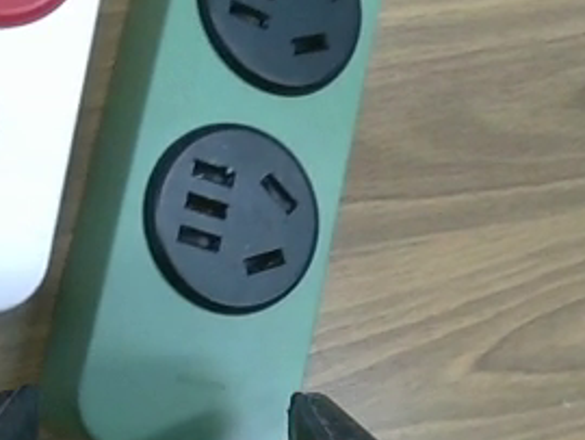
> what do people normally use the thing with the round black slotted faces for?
It's a power strip, used to plug in several electrical devices from one supply.
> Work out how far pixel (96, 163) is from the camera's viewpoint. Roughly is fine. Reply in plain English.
The camera sees pixel (96, 163) at a depth of 7 in.
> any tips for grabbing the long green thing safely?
Grip it by the sides of its body and keep metal fingertips out of the slots, since it could be live.
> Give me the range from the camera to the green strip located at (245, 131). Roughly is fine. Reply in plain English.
From the lens, the green strip located at (245, 131) is about 6 in away.
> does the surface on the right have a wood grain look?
Yes, it has a brown wood grain pattern.
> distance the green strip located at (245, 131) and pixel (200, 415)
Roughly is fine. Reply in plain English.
A string stretched from the green strip located at (245, 131) to pixel (200, 415) would measure 2 in.
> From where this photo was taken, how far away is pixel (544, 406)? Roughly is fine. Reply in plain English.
The camera sees pixel (544, 406) at a depth of 9 in.
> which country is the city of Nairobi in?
Kenya
